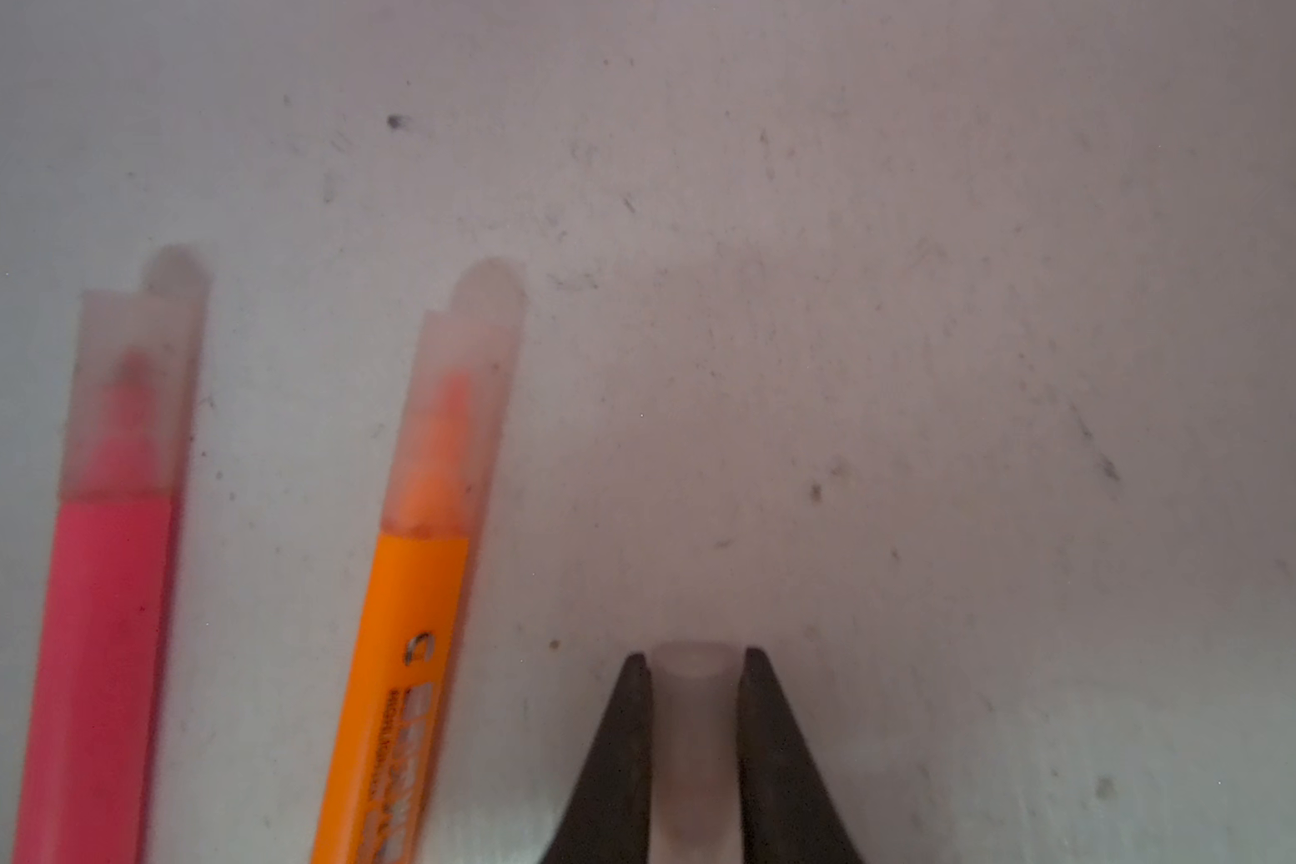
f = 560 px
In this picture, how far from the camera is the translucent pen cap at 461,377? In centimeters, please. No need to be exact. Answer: I'd say 10 centimeters.
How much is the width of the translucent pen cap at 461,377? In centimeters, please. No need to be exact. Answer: Maybe 2 centimeters.
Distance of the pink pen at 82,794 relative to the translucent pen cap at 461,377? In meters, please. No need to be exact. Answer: Approximately 0.09 meters.
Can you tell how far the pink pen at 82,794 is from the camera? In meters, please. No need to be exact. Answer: Around 0.10 meters.
